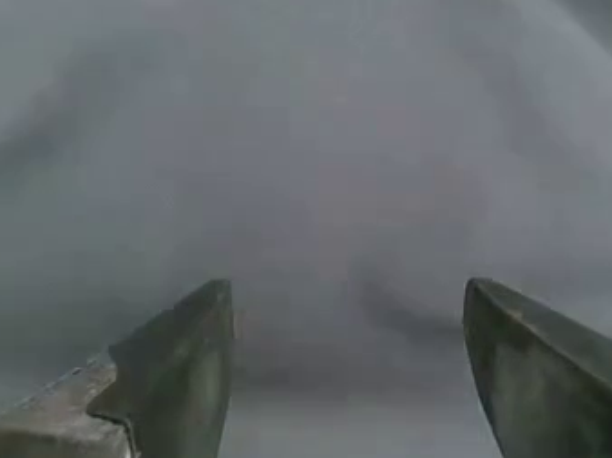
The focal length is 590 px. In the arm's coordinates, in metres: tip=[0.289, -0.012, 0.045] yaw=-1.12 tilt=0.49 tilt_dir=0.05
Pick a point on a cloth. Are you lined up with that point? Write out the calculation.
Cloth: at (95, 91)
Where the gripper would land: (299, 296)
Error right in the picture ~ -0.053 m
Error up in the picture ~ 0.053 m
Picture right, in the arm's axes = (cos(yaw), sin(yaw)) = (cos(-1.12), sin(-1.12)) = (0.436, -0.900)
Picture up, in the arm's axes = (-sin(yaw), cos(yaw)) = (0.900, 0.436)
Move = error right * picture right + error up * picture up = -0.053 * (0.436, -0.900) + 0.053 * (0.900, 0.436) = (0.025, 0.071) m
Goal = tip + move = (0.289, -0.012) + (0.025, 0.071) = (0.314, 0.059) m
Distance to move = sqrt(0.025**2 + 0.071**2) = 0.075 m
Lined up (within 0.02 m)? 0.075 >= 0.02, so no
